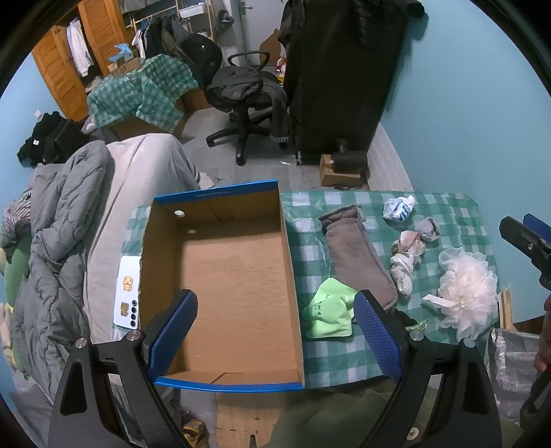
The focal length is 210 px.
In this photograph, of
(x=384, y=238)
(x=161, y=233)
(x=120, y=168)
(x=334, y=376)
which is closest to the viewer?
(x=334, y=376)

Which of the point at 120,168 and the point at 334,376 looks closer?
the point at 334,376

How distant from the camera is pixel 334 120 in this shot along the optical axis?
1.004 m

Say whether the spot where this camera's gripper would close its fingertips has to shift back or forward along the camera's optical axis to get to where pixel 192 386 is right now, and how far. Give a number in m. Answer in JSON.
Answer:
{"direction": "forward", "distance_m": 0.075}

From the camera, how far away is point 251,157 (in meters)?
1.425

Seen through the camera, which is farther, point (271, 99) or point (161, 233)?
point (271, 99)

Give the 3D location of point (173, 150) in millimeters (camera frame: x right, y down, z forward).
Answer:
(-555, -447, 1002)

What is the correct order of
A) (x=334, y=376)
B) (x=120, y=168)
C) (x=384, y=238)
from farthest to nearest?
(x=120, y=168) → (x=384, y=238) → (x=334, y=376)

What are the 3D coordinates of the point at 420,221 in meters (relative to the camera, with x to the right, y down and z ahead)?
(0.325, -0.024, 0.387)

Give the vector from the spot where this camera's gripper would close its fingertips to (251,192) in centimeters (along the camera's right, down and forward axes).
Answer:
(-3.7, -10.0, 21.4)

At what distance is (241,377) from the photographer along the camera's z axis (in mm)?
274

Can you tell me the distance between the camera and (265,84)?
102.0 centimetres

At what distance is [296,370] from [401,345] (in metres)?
0.293

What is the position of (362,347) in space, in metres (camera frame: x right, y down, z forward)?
(0.157, 0.206, 0.313)

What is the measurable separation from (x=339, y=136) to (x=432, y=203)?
0.852m

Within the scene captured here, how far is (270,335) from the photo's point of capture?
1.089ft

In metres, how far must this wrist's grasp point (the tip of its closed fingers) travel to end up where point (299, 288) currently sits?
0.249

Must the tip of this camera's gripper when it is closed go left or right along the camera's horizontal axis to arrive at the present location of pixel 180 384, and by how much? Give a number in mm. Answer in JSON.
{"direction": "left", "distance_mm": 126}

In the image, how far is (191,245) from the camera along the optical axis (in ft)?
1.328

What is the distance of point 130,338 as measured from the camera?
6.4cm

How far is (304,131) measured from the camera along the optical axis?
3.574 feet

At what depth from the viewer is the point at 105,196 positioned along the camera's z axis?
0.786 metres

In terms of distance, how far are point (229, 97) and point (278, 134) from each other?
412 mm

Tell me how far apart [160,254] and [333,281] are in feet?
1.006

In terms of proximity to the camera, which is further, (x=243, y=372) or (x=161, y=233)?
(x=161, y=233)

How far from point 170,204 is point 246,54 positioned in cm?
137.0

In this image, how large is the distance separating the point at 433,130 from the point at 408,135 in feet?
0.604
